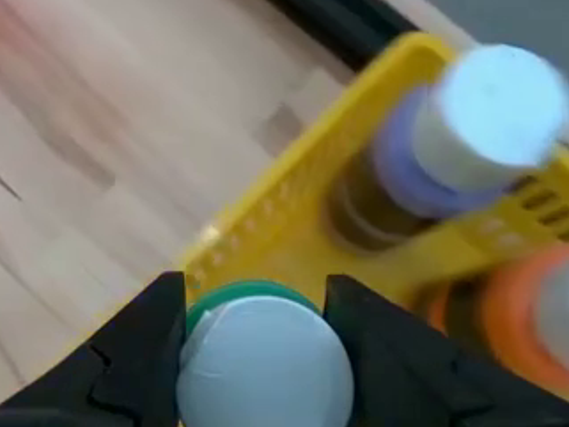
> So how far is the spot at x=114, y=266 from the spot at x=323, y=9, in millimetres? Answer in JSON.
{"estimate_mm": 126}
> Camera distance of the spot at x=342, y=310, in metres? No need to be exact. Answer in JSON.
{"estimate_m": 0.09}
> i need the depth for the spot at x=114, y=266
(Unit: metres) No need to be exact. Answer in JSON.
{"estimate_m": 0.20}
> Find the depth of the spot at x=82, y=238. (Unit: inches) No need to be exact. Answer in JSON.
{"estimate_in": 8}
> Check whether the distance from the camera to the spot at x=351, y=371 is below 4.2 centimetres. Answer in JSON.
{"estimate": false}
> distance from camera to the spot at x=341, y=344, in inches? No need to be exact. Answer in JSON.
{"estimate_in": 4}
